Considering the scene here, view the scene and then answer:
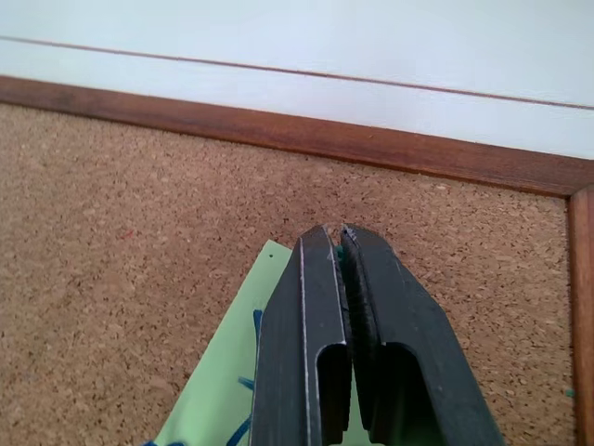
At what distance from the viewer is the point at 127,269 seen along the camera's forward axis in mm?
126

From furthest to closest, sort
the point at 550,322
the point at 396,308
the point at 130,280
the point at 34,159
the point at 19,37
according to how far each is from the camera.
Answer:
1. the point at 19,37
2. the point at 34,159
3. the point at 130,280
4. the point at 550,322
5. the point at 396,308

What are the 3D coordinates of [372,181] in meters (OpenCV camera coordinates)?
(0.029, -0.015, 0.135)

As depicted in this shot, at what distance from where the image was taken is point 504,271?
0.110m

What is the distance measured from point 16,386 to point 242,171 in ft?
0.328

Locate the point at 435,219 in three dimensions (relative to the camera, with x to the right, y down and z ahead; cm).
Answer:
(4.8, -0.1, 12.3)

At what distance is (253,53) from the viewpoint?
194 millimetres

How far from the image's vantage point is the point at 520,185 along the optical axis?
0.124m

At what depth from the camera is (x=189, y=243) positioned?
12.9 cm

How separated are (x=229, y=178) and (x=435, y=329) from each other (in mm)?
102

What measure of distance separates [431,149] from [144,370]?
0.399 ft

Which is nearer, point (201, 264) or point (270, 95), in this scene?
point (201, 264)

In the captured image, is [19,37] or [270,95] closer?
[270,95]

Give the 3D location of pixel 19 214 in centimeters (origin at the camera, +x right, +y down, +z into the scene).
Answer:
(-11.0, -0.3, 14.6)

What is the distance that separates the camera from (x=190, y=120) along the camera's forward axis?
16.1 centimetres

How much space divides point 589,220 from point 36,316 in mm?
180

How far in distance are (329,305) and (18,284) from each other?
0.395 feet

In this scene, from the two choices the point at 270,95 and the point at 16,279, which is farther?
the point at 270,95

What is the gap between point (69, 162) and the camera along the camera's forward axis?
15.9 cm

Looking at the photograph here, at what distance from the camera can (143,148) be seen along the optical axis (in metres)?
0.159

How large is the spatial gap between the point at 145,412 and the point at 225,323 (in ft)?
0.103

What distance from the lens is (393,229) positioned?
4.82 inches

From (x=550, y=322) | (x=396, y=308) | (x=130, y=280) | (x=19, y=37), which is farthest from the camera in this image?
(x=19, y=37)
